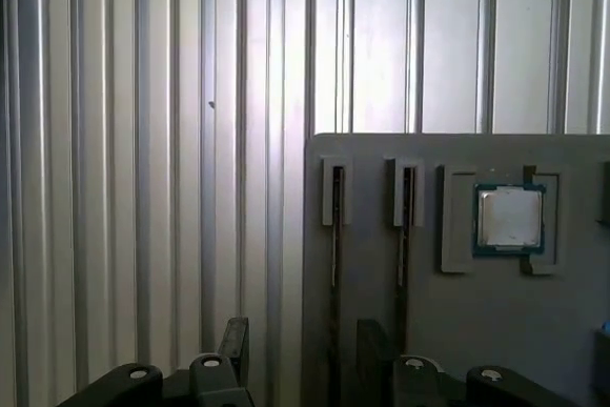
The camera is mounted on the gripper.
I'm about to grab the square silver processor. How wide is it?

3.3 centimeters

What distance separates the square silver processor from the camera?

21.6 centimeters

